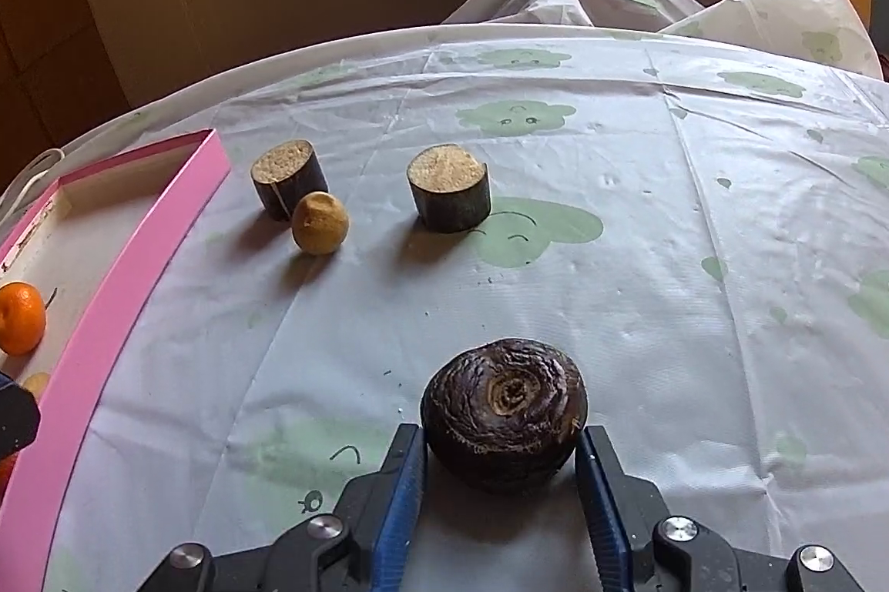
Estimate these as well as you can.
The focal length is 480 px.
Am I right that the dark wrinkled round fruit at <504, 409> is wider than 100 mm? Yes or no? No
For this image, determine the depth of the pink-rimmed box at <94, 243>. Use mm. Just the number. 225
